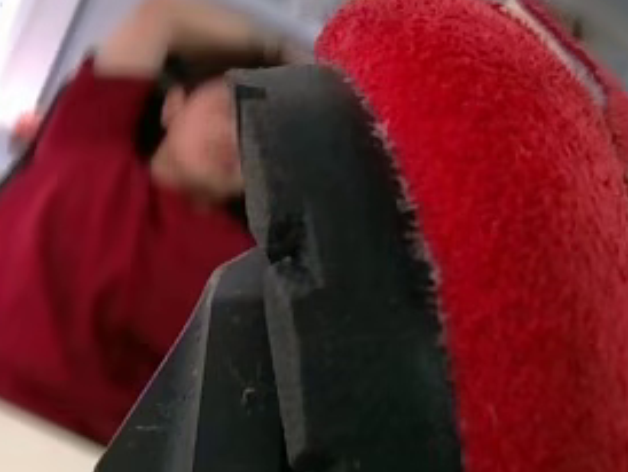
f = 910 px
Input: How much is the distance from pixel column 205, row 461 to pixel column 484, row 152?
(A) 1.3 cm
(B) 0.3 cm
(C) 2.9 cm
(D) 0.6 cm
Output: C
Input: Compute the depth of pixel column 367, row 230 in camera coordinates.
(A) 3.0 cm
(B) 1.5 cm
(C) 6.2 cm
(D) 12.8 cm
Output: C
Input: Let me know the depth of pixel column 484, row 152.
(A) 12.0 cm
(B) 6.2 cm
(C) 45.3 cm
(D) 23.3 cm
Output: B
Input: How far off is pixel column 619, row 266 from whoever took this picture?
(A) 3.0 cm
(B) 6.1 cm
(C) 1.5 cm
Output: B
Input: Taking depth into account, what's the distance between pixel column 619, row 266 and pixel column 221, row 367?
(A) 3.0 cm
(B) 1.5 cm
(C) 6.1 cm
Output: A
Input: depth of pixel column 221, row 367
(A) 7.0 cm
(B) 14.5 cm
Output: A
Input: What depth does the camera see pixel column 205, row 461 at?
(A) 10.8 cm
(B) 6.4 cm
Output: B
